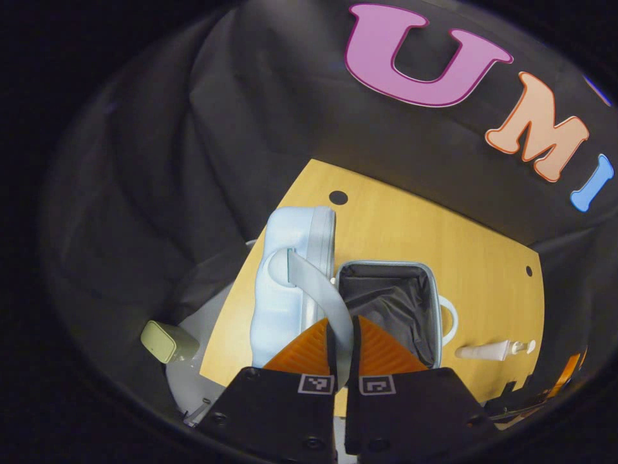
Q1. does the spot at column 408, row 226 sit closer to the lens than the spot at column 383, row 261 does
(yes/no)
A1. no

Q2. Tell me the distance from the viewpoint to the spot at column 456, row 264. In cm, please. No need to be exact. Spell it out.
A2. forty-six centimetres

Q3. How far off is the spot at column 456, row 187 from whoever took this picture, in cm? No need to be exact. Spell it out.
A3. forty-seven centimetres

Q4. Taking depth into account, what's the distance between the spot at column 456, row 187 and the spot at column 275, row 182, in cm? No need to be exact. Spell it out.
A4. sixty-three centimetres

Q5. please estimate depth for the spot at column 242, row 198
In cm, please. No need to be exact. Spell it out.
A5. eighty-five centimetres

